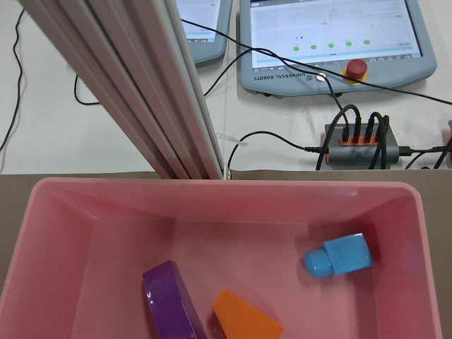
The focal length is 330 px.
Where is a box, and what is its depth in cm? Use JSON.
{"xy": [105, 205], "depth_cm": 34.1}
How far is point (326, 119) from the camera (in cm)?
51.9
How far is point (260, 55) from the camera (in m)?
0.547
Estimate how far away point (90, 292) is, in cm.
34.6
